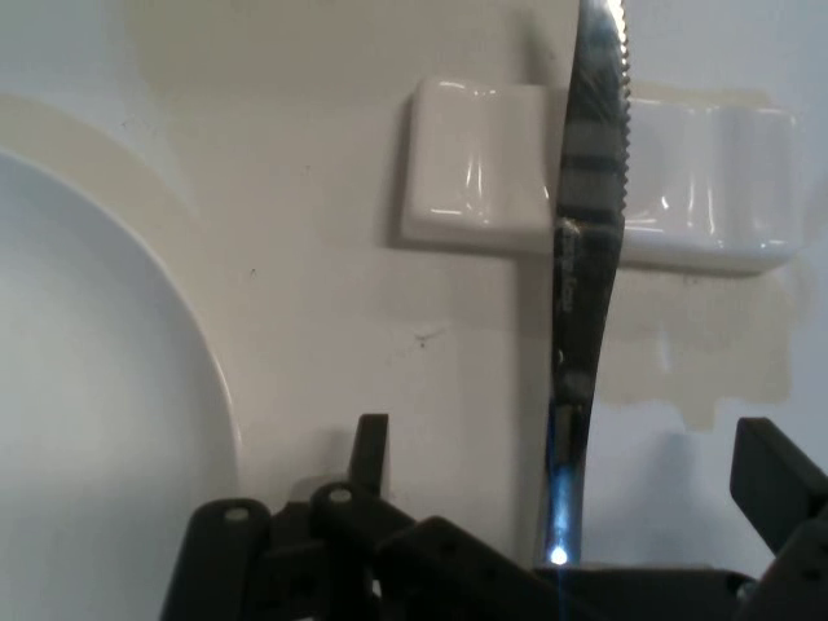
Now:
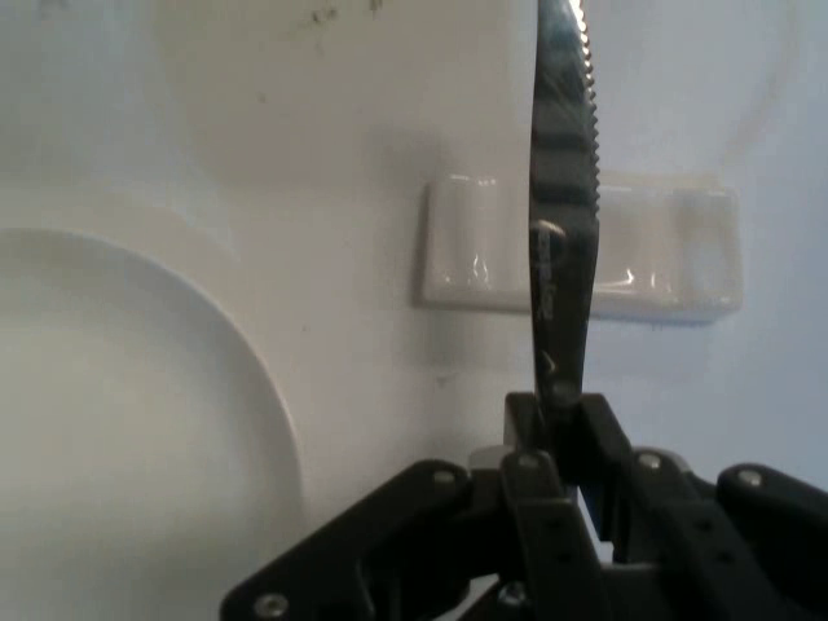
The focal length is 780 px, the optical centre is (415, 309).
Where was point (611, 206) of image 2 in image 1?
[640, 124]
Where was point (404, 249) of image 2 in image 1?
[379, 176]
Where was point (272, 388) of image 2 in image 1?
[207, 345]
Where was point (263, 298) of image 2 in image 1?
[201, 233]
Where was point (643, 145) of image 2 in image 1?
[679, 52]
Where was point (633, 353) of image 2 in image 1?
[660, 310]
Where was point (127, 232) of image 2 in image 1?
[29, 146]
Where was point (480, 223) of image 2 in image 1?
[475, 142]
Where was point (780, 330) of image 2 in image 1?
out of view
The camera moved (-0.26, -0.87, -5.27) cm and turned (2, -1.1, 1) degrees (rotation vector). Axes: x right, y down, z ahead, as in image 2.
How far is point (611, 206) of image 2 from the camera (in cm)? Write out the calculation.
Same point in image 1: (640, 124)
Lens distortion: small
Without the rotation = (640, 124) rotated by (-2, 1.1, -1) degrees = (651, 148)
Parallax in y = 148 - 206 = -58 px
Pixels from centre = 148 - 309 = -161 px
Depth = (focal length * move down - pixels from centre * move ahead) / parallax = (780 * (-0.87) - (-161) * (-5.27)) / (-58) = (-678.6 - 848.47) / (-58) = -1527.07 / (-58) = 26.3 cm
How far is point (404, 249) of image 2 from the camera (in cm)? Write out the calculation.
Same point in image 1: (379, 176)
Lens distortion: small
Without the rotation = (379, 176) rotated by (-2, 1.1, -1) degrees = (392, 204)
Parallax in y = 204 - 249 = -45 px
Pixels from centre = 204 - 309 = -105 px
Depth = (focal length * move down - pixels from centre * move ahead) / parallax = (780 * (-0.87) - (-105) * (-5.27)) / (-45) = (-678.6 - 553.35) / (-45) = -1231.95 / (-45) = 27.4 cm
